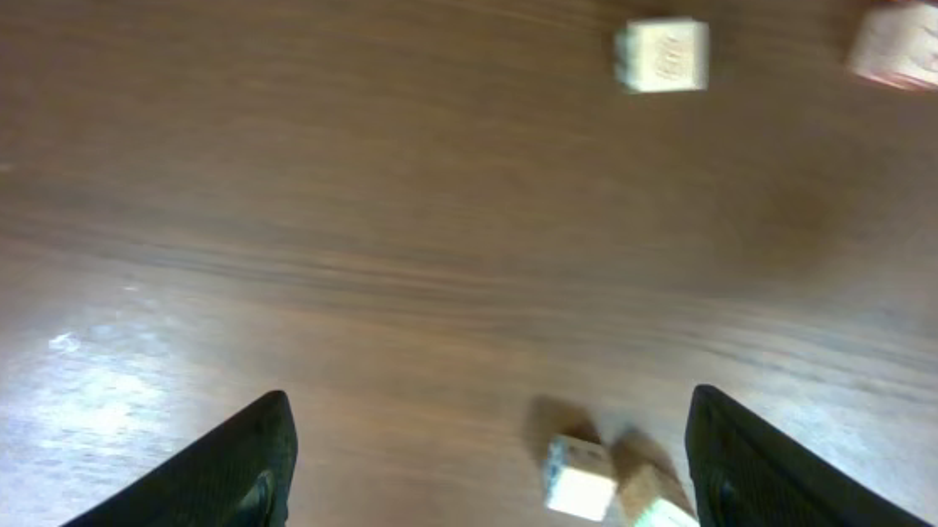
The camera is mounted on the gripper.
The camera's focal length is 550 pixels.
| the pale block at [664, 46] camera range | 9.8 inches |
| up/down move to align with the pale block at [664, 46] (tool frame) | up: 1.4 inches |
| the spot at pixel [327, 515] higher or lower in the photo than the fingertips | lower |
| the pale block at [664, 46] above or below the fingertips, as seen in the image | above |
